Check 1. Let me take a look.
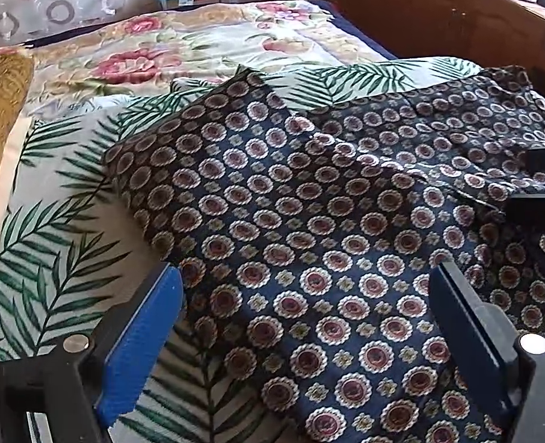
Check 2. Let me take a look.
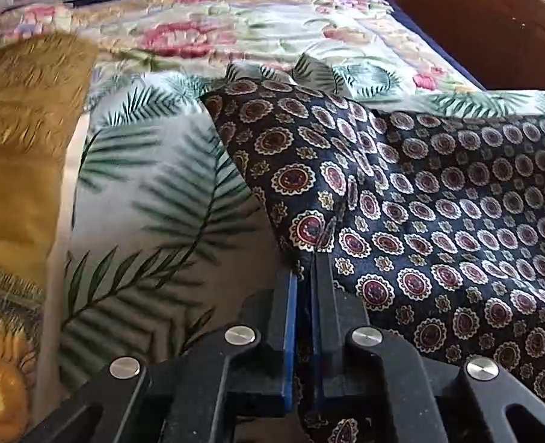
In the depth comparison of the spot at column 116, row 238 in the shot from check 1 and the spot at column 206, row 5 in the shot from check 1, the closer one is the spot at column 116, row 238 in the shot from check 1.
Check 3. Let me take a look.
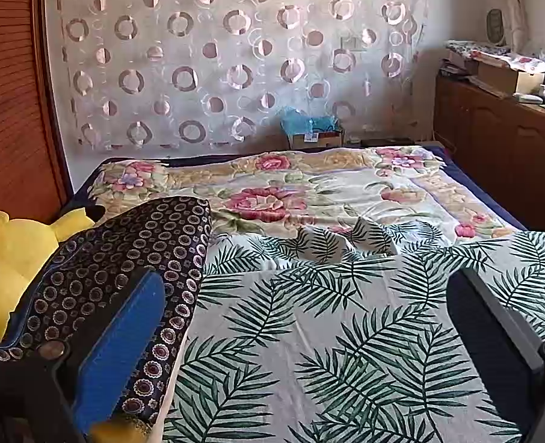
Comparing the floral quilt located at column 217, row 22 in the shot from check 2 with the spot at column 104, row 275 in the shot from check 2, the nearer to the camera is the spot at column 104, row 275 in the shot from check 2.
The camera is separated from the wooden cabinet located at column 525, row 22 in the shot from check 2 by 1.042 meters.
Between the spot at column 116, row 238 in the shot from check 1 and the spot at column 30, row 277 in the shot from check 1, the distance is 0.064 meters.
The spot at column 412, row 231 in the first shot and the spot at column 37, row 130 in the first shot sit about 0.321 meters from each other.
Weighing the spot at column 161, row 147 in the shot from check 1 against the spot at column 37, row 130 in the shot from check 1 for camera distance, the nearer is the spot at column 161, row 147 in the shot from check 1.
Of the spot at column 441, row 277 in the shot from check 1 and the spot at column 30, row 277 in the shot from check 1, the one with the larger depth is the spot at column 30, row 277 in the shot from check 1.
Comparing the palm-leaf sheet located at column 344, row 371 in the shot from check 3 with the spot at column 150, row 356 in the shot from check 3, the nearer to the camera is the spot at column 150, row 356 in the shot from check 3.
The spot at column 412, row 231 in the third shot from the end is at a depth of 0.195 meters.
